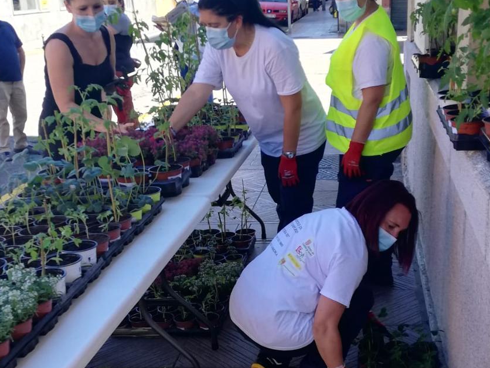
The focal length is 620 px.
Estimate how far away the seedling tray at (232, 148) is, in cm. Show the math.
Edges: (218, 157), (244, 139)
Actual span ≈ 19.2 cm
Apparent span = √((244 − 218)² + (157 − 139)²) = 32 px
Distance from the camera = focal length × actual span / apparent span = 620 × 19.2 / 32 = 372.0 cm
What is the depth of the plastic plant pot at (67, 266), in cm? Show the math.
Edges: (46, 264), (81, 264)
Actual span ≈ 11.9 cm
Apparent span = 81 − 46 = 35 px
Distance from the camera = focal length × actual span / apparent span = 620 × 11.9 / 35 = 210.8 cm
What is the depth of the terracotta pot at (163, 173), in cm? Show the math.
Edges: (149, 171), (182, 169)
Actual span ≈ 16.0 cm
Apparent span = √((182 − 149)² + (171 − 169)²) = 33 px
Distance from the camera = focal length × actual span / apparent span = 620 × 16.0 / 33 = 300.6 cm
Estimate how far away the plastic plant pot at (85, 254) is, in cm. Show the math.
Edges: (63, 250), (96, 250)
Actual span ≈ 11.7 cm
Apparent span = 96 − 63 = 33 px
Distance from the camera = focal length × actual span / apparent span = 620 × 11.7 / 33 = 219.8 cm
